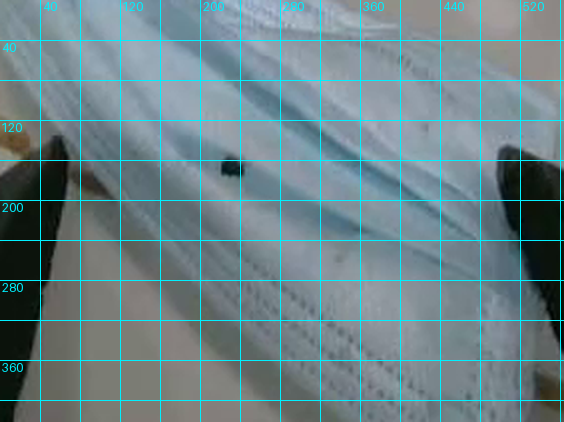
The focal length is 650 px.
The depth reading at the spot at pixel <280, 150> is 14.0 cm.
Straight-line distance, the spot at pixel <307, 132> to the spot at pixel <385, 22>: 4.5 cm.
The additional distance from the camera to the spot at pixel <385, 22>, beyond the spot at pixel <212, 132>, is 3.6 cm.
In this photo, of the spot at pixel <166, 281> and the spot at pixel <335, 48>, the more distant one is the spot at pixel <335, 48>.
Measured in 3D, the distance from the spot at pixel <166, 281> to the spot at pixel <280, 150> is 3.3 cm.
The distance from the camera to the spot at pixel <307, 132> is 14.6 cm.
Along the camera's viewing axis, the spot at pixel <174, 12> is 15.6 cm out.
